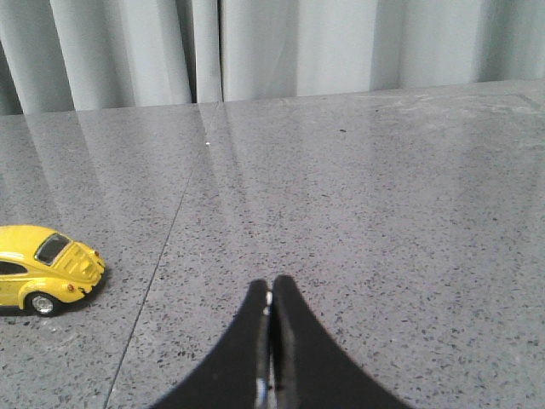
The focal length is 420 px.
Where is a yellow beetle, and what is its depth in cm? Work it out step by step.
Pixel: (49, 270)
Edges: (52, 230), (52, 314)
Apparent size = 314 - 230 = 84 px
Real size ≈ 5.0 cm
Depth = focal length × real size / apparent size = 420 × 5.0 / 84 = 25.0 cm
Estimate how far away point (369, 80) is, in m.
0.664
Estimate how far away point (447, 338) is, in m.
0.207
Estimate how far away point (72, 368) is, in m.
0.207
